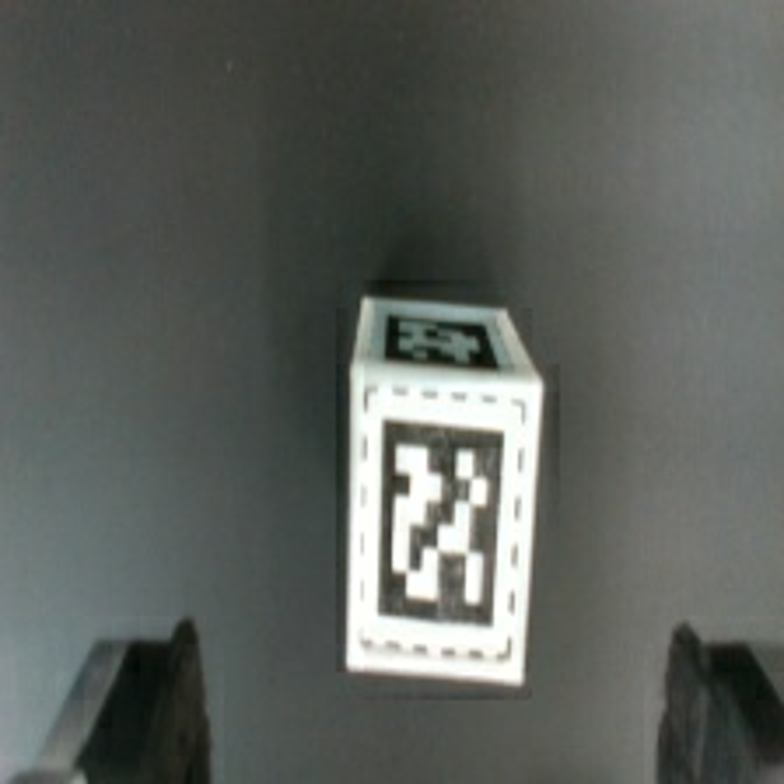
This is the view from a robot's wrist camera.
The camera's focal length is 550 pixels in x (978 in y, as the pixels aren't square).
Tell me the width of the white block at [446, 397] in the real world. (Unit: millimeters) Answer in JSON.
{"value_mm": 30}
